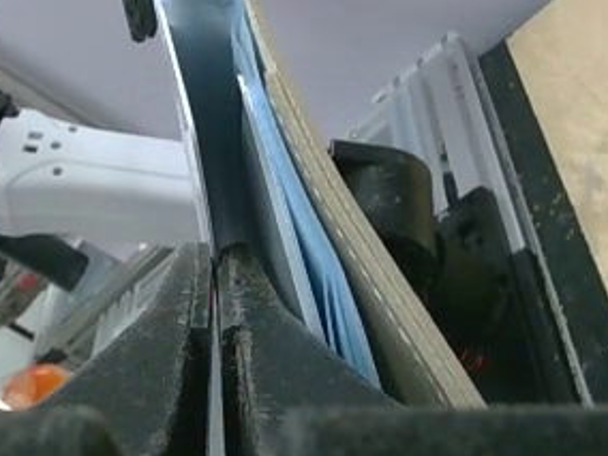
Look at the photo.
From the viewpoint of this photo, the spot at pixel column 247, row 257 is 13 centimeters away.
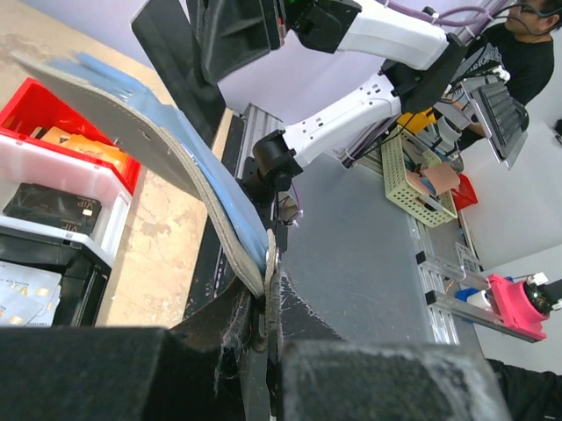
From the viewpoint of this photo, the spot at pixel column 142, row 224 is 54 centimeters away.
